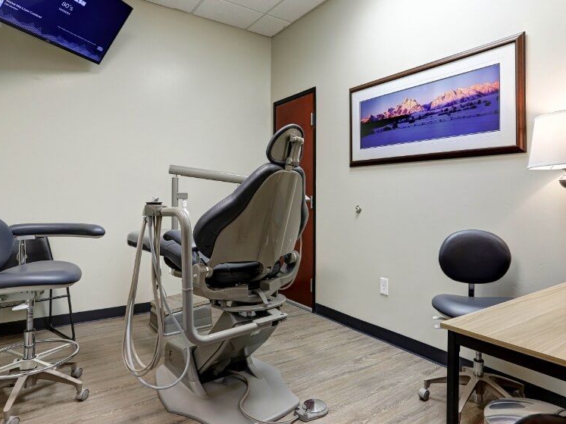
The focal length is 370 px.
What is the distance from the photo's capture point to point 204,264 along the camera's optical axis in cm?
160

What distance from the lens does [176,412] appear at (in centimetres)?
175

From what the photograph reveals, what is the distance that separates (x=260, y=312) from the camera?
179 cm

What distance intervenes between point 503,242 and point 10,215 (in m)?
3.34

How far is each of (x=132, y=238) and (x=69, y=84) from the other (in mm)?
1715

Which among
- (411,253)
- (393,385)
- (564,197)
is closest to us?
(564,197)

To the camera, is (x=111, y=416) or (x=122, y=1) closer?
(x=111, y=416)

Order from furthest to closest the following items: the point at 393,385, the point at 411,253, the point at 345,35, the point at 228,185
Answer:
the point at 228,185 > the point at 345,35 > the point at 411,253 > the point at 393,385

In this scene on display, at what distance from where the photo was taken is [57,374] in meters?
1.95

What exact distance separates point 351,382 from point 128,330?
121 centimetres

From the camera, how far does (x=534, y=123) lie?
5.26ft

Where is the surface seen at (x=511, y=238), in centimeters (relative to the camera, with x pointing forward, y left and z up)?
(190, -125, -14)

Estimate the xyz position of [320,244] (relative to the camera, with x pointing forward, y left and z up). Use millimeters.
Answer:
(3293, -349, -292)

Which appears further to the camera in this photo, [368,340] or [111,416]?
[368,340]

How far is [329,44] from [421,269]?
207 centimetres

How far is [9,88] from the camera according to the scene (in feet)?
9.47

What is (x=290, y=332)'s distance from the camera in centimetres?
283

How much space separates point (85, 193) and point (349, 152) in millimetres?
2183

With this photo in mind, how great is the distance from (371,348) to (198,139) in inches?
96.1

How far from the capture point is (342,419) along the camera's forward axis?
1685mm

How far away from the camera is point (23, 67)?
115 inches

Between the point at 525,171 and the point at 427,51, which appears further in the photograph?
the point at 427,51

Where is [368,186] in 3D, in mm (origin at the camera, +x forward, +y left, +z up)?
(2773, -664, 195)
